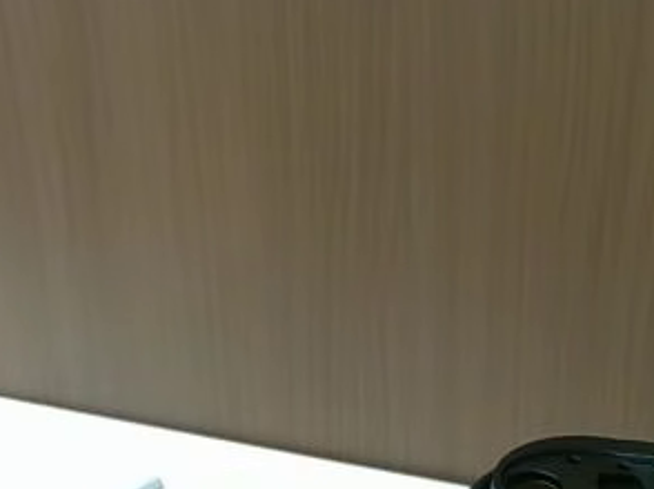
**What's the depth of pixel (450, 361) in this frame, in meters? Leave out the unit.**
0.464

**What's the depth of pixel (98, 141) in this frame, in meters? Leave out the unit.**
0.512

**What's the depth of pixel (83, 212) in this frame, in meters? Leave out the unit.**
0.532

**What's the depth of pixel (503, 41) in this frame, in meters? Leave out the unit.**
0.408

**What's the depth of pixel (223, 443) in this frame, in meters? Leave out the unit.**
0.534

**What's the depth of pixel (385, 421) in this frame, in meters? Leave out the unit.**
0.490

